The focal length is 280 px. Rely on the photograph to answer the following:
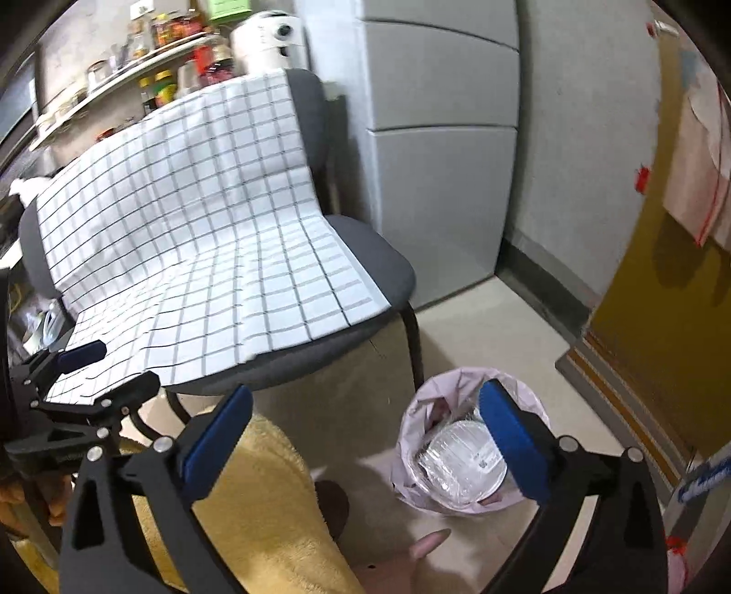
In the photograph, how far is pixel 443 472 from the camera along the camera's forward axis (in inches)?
14.38

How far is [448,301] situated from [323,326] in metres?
0.747

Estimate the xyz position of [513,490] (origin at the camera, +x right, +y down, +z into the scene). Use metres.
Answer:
(0.247, 0.303, 0.347)

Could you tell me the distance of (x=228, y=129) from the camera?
1.409 feet

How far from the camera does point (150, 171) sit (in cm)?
38.9

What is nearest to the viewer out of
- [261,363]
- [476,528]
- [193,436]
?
[193,436]

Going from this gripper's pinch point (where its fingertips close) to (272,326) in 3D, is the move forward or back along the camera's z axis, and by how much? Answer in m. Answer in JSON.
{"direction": "forward", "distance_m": 0.201}

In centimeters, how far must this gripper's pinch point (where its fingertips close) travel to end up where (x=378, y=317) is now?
20.6

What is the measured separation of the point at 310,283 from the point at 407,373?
51.5cm

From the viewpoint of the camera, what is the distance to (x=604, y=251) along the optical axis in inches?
23.99

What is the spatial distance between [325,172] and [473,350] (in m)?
0.659

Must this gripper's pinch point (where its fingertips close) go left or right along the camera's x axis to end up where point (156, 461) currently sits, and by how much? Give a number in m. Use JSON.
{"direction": "left", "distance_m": 0.059}

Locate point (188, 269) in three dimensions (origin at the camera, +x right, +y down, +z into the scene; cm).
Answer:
(-34.0, -7.5, 46.5)

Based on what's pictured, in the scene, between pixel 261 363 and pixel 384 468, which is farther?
pixel 384 468

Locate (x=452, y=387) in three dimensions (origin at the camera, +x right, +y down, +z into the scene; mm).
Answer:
(154, 139, 466)

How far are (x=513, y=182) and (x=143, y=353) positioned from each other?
1.121 m

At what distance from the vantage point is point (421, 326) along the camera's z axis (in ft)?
3.019

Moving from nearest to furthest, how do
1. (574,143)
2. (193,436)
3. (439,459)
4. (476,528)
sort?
(193,436) < (439,459) < (476,528) < (574,143)

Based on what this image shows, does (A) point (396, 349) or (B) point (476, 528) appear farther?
(A) point (396, 349)

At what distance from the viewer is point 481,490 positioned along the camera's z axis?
0.337 m

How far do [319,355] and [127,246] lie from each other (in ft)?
1.646

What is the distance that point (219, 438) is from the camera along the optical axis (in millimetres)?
78

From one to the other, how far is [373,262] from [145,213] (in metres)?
0.482

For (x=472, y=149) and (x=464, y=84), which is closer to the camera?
(x=464, y=84)

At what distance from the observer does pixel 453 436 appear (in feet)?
1.345

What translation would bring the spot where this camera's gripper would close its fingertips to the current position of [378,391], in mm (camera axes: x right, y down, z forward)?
(37, 199, 643)

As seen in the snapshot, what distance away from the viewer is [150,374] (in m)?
0.138
